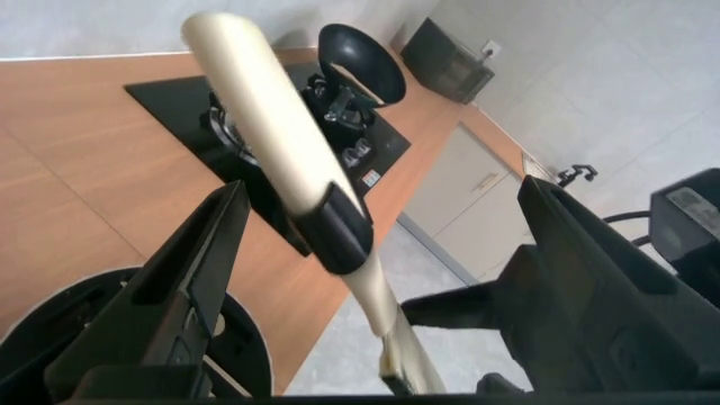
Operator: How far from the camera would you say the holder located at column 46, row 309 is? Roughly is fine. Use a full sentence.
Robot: The distance from the camera to the holder located at column 46, row 309 is 0.2 m.
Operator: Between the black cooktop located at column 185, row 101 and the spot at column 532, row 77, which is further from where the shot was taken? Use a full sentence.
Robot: In terms of distance to the camera, between the spot at column 532, row 77 and the black cooktop located at column 185, row 101 the larger belongs to the spot at column 532, row 77.
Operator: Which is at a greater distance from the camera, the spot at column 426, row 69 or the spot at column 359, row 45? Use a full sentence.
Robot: Of the spot at column 426, row 69 and the spot at column 359, row 45, the camera is farther from the spot at column 426, row 69.
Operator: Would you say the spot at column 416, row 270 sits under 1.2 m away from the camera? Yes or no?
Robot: no
